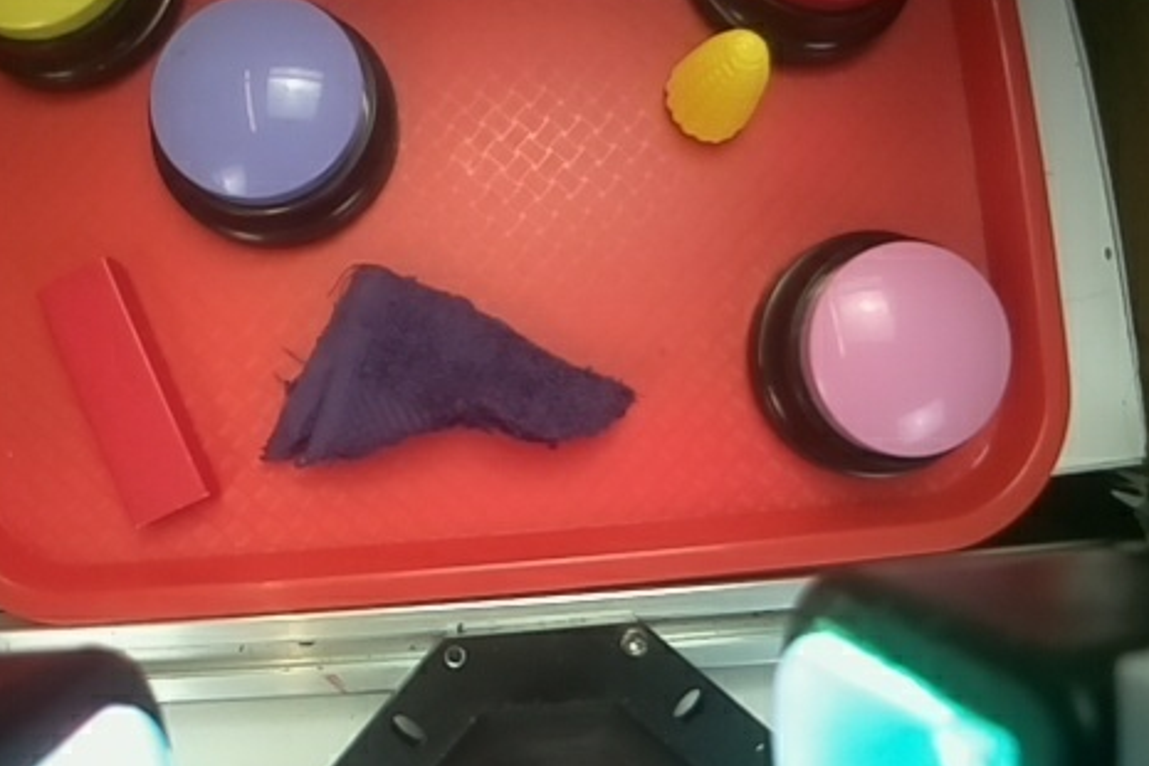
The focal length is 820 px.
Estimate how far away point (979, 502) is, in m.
0.283
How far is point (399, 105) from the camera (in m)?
0.300
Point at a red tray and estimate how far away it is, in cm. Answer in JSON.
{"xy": [544, 198], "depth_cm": 29.9}
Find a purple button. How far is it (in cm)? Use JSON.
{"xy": [260, 77], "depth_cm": 26.4}
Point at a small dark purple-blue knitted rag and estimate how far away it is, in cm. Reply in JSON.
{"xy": [408, 361], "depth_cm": 28.0}
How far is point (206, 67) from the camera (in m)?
0.264
